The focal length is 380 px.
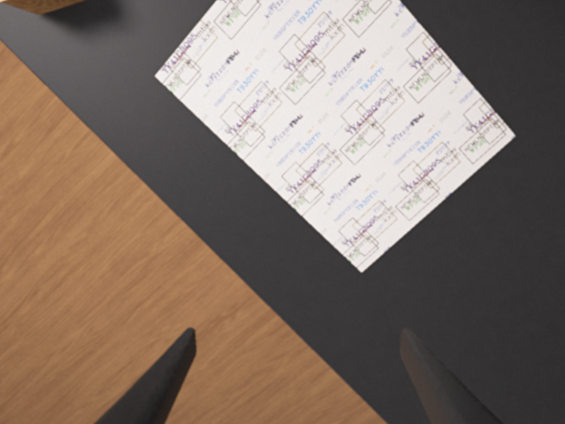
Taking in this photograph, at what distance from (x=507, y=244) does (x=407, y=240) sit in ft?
0.36

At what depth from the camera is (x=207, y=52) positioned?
36.7cm

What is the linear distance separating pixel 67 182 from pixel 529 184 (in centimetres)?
120.4

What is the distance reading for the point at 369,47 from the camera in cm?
35.9

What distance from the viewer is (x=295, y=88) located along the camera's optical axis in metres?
0.37

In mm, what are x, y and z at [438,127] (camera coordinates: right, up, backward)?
(157, 85, -376)

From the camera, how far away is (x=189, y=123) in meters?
0.39

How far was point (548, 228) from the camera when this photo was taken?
0.40m

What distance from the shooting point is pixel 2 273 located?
1265 millimetres

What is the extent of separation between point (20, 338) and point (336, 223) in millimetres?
1397

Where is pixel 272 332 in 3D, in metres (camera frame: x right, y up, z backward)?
(-0.032, -0.408, -1.285)

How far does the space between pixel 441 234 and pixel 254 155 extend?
0.719 feet

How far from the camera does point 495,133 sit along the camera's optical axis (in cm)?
37.5

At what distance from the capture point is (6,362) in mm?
1361

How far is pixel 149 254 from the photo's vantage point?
4.018ft

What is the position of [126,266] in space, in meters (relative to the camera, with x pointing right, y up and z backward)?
(-0.503, -0.177, -1.240)
